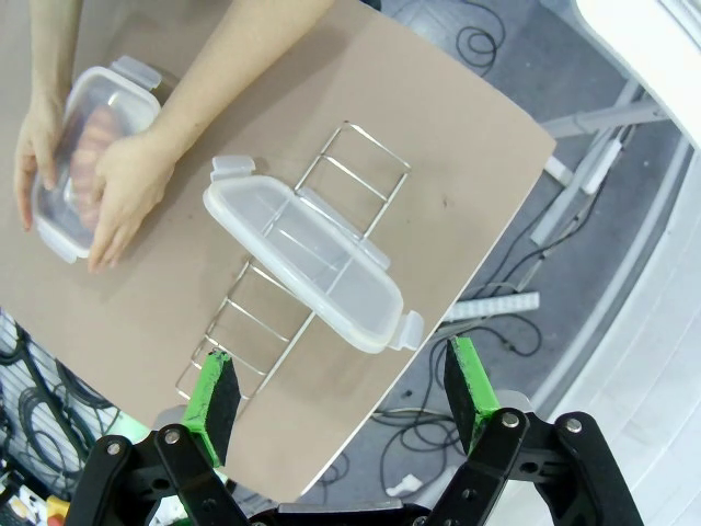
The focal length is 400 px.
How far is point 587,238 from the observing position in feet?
4.683

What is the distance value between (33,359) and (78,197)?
53.1 cm

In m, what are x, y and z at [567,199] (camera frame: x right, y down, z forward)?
(0.840, -0.274, 1.402)

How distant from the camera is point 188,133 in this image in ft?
1.087

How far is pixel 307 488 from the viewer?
491mm

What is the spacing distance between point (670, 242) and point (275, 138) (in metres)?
1.800

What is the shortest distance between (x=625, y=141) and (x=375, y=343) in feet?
5.534

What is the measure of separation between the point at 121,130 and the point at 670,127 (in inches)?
80.92

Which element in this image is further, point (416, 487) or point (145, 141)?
point (416, 487)

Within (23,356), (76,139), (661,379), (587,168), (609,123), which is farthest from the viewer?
(587,168)

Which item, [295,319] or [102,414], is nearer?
[295,319]

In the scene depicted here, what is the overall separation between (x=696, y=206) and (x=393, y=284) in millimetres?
1774

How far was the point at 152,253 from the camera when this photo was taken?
43.4 cm

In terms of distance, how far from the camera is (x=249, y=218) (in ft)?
0.965

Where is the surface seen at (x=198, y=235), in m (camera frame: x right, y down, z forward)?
(-0.179, -0.039, 0.432)

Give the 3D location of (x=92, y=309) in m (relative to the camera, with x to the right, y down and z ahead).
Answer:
(-0.346, 0.053, 0.443)

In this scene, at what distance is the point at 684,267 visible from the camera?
126.6 centimetres

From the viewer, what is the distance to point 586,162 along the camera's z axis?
1379 mm

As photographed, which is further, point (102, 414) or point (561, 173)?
point (561, 173)

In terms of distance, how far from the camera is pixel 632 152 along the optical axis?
137.4 centimetres

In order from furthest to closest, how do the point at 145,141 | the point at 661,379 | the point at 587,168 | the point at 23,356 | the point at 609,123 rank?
1. the point at 587,168
2. the point at 661,379
3. the point at 609,123
4. the point at 23,356
5. the point at 145,141

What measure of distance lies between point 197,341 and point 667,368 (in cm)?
155.7

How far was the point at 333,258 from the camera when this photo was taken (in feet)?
1.164
